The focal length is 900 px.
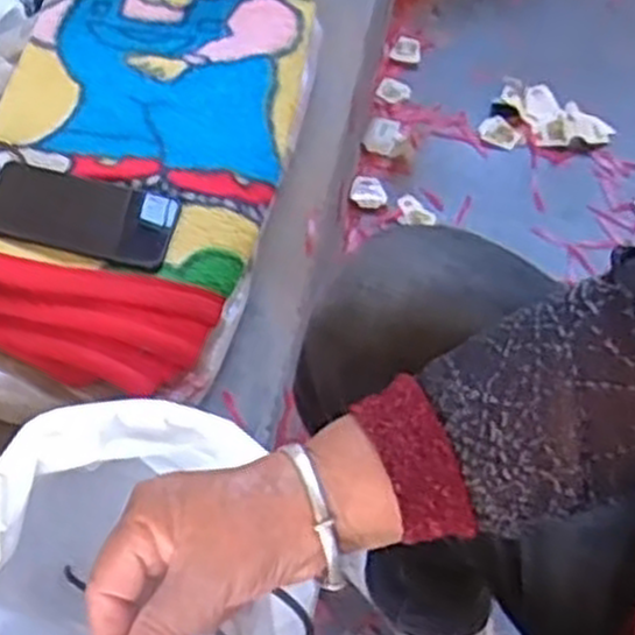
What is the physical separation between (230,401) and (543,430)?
0.406 m

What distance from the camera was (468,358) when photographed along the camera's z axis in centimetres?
41.2

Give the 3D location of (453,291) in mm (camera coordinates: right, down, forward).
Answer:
(68, -14, 476)

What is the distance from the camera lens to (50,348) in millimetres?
699

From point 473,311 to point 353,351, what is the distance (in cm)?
6.5

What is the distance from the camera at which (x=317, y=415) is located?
53.9 centimetres

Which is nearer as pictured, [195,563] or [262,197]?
[195,563]

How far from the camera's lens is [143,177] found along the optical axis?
788 mm

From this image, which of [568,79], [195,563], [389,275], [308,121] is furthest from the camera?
[568,79]

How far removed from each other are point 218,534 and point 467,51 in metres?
1.083

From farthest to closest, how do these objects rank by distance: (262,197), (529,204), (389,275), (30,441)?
(529,204) → (262,197) → (30,441) → (389,275)

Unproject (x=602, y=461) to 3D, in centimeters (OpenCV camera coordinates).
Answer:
(11.6, 5.9, 39.9)

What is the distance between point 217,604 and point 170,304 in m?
0.390

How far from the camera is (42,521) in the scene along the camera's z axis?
2.144 feet

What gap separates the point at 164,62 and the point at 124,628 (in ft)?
2.116

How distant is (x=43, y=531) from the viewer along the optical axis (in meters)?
0.653

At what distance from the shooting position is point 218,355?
762 millimetres

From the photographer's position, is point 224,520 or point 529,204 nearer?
point 224,520

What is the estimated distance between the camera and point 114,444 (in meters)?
0.569

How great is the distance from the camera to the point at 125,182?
0.787 m

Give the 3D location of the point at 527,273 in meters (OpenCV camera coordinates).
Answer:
(0.110, -0.025, 0.499)

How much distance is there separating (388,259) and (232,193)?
0.339 meters

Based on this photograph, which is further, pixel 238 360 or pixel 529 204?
pixel 529 204
